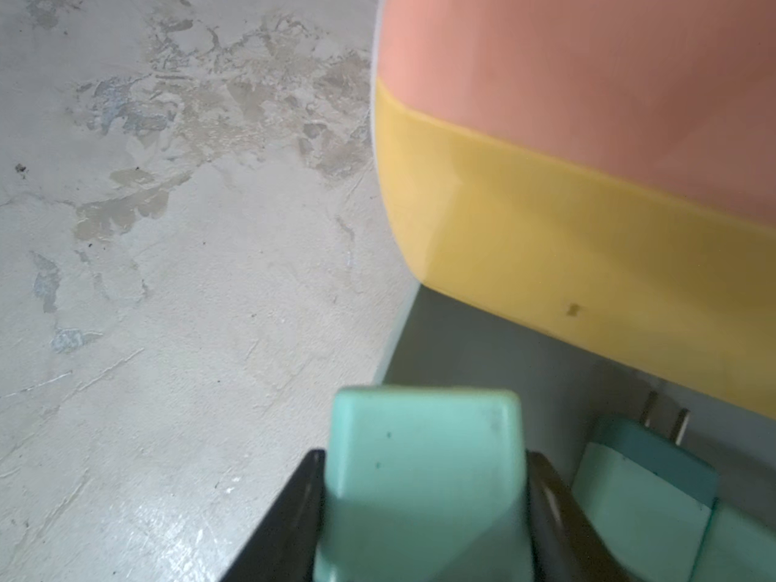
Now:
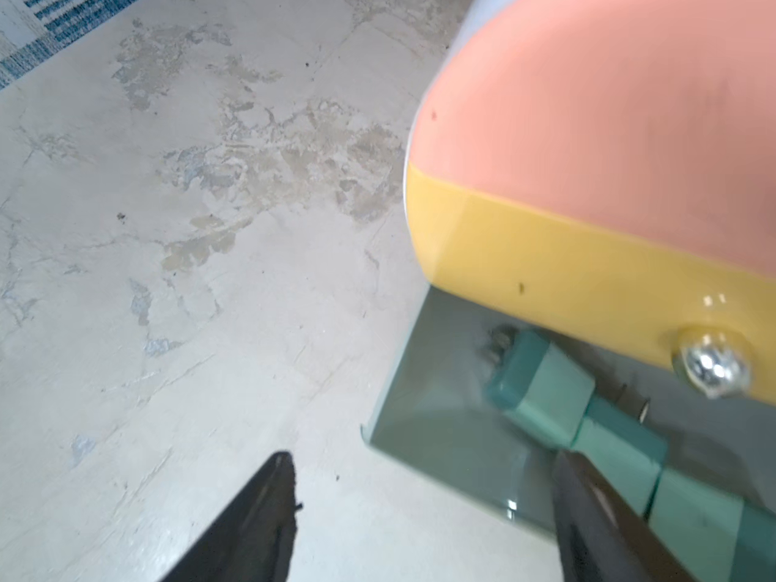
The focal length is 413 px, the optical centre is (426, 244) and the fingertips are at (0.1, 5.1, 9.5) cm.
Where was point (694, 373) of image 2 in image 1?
out of view
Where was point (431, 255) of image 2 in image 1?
[418, 244]
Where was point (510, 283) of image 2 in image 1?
[554, 302]
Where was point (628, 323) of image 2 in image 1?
[763, 376]
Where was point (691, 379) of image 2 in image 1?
out of view
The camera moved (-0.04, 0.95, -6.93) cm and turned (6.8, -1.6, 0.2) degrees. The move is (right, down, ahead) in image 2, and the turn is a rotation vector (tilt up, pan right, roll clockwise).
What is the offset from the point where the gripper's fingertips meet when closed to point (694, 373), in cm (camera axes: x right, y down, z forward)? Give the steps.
Match in image 1: out of view, so can't triangulate
Estimated depth ≈ 13.6 cm
Right of the camera ≈ 8.9 cm
Down from the camera ≈ 4.0 cm
From the fingertips = (right, down, depth) - fingertips = (8.9, 4.0, 13.6) - (0.1, 5.1, 9.5) = (8.8, -1.1, 4.1) cm
Is that point where the fingertips would close? no
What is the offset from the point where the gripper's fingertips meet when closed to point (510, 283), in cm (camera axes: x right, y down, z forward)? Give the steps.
Match in image 1: (554, 302)
Lens distortion: small
Without the rotation = (554, 302) rotated by (-6.8, 1.6, -0.2) degrees = (570, 353)
Shift in y = 353 - 283 = 70 px
Pixels from centre = 353 - 244 = 109 px
Depth = (focal length × move down - pixels from centre × move ahead) / shift = (413 × 0.95 - 109 × (-6.93)) / 70 = (392.35 - (-755.37)) / 70 = 1147.72 / 70 = 16.4 cm
Right of the camera = (x - centre x) × depth / focal length = (510 - 426) × 16.4 / 413 = 3.3 cm
Down from the camera = (y - centre y) × depth / focal length = (283 - 244) × 16.4 / 413 = 1.5 cm
From the fingertips = (right, down, depth) - fingertips = (3.3, 1.5, 16.4) - (0.1, 5.1, 9.5) = (3.2, -3.6, 6.9) cm
Is that point where the fingertips would close? no
